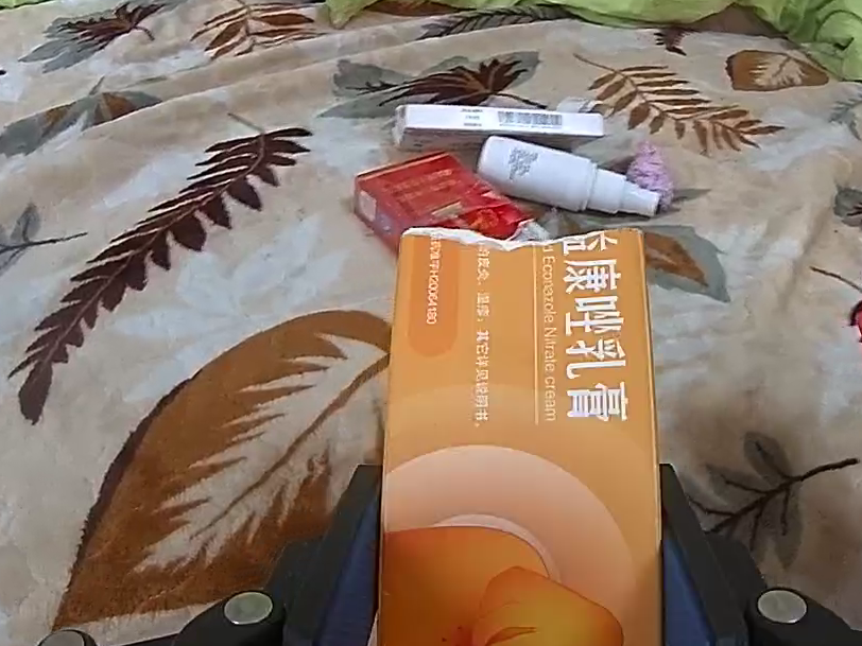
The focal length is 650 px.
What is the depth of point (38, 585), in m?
0.153
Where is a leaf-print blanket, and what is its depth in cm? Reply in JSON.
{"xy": [55, 331], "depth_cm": 23.0}
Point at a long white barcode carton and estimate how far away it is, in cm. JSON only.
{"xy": [421, 125], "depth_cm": 33.0}
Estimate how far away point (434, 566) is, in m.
0.099
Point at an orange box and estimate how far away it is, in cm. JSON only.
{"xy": [521, 479], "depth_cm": 10.4}
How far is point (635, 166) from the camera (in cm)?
36.7
